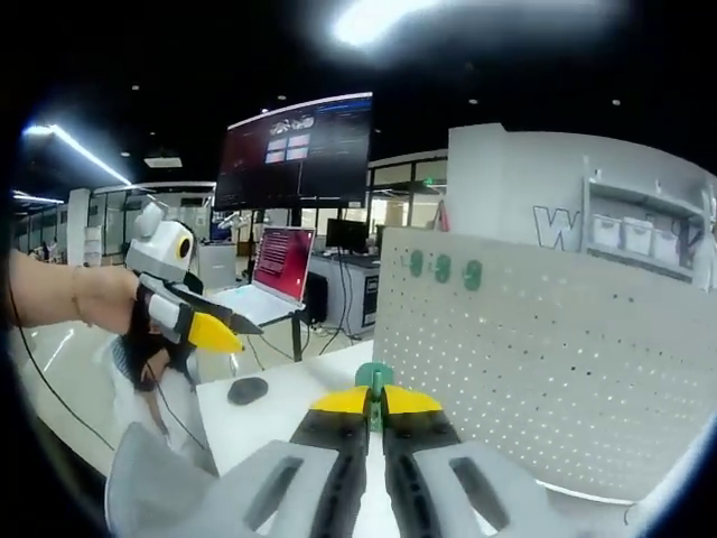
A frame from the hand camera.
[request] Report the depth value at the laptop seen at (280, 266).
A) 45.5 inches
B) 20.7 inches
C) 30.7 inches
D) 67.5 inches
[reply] C
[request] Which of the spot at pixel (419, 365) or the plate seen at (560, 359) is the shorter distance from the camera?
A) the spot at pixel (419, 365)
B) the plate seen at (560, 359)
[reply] B
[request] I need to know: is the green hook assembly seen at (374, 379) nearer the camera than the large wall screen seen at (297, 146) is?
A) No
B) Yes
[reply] B
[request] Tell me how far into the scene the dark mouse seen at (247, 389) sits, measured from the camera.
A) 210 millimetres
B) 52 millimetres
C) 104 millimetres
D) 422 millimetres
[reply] D
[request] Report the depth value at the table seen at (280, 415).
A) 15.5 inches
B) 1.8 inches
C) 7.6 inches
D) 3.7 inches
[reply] A
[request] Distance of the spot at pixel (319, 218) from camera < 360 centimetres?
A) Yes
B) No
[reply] B
